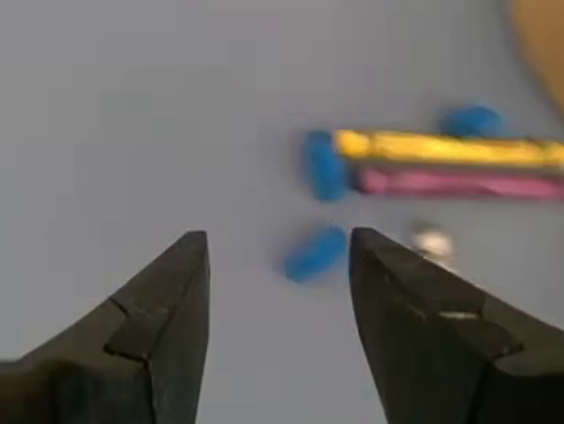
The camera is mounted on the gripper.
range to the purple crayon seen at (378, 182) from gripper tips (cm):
8.2
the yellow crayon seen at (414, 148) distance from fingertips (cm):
9.0
